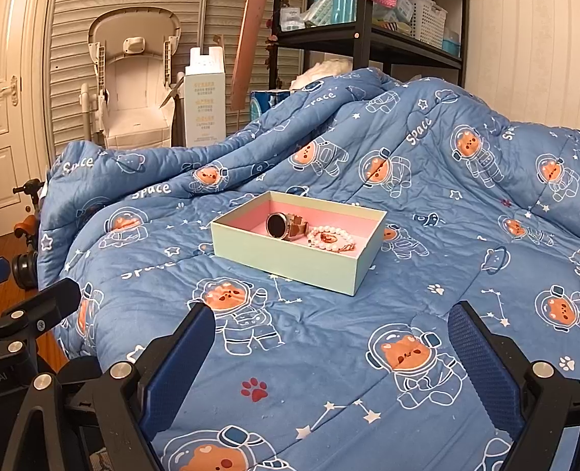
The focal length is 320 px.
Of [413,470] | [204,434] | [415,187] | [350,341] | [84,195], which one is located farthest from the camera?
[415,187]

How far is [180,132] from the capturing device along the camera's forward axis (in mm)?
1444

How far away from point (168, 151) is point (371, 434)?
56.0 cm

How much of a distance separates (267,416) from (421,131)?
0.559m

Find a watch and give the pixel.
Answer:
[282,225]

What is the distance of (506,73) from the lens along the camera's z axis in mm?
1030

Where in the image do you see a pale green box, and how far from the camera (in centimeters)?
(290, 262), 36.2 centimeters

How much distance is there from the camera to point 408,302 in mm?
329

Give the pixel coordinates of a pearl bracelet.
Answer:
[333, 238]

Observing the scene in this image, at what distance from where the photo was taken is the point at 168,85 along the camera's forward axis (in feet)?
4.381

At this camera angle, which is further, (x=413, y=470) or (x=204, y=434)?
(x=204, y=434)

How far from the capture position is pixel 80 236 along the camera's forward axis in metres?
0.431

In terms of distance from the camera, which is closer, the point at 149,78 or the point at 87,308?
the point at 87,308

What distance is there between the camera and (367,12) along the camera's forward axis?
2.408ft

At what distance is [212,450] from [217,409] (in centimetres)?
3.5

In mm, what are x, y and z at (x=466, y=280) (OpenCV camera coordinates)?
(224, 61, 356)

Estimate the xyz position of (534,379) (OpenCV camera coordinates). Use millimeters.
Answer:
(62, 40, 57)

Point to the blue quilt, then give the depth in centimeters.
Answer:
(433, 398), 21.5 centimeters

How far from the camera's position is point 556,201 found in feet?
1.402

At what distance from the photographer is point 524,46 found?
2.973 feet

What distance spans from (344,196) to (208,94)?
1.572 feet
